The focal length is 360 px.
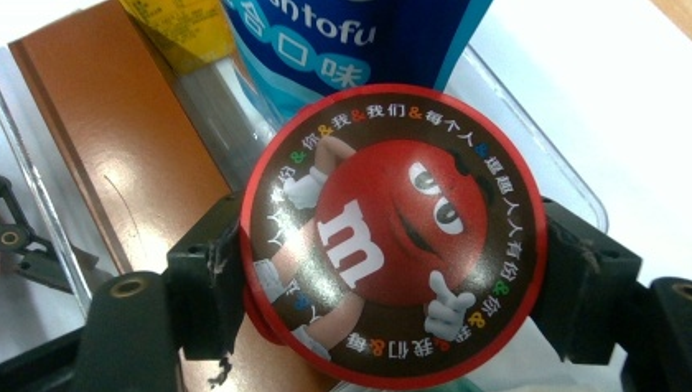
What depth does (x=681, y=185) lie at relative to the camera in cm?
20.5

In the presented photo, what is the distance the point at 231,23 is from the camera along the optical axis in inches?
4.74

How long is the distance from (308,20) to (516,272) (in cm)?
7.3

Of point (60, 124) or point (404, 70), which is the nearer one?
point (404, 70)

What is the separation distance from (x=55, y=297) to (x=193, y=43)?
14.8cm

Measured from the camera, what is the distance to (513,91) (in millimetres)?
218

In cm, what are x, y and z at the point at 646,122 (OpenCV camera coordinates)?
(18.1, -4.4, 21.5)

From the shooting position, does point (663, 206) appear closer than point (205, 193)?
No

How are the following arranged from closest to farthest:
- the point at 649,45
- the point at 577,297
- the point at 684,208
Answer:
the point at 577,297 → the point at 684,208 → the point at 649,45

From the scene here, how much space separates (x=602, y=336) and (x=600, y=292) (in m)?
0.010

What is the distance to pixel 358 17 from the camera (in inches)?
3.03

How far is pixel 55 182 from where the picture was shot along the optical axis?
0.193 m

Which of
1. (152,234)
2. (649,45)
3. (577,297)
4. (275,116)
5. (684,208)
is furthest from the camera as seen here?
(649,45)

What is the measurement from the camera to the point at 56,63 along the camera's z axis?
0.475 ft

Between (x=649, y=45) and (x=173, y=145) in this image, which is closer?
(x=173, y=145)

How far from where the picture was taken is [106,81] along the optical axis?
143 millimetres

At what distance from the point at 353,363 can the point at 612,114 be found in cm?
23.1

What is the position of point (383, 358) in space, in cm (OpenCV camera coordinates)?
(0.7, 3.3, 7.2)

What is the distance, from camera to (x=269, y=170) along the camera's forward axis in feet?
0.256

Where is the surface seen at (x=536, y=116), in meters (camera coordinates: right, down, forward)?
(0.114, -0.048, 0.214)

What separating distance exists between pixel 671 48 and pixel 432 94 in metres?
0.252

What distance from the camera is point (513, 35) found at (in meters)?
0.229

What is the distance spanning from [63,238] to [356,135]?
0.099 meters
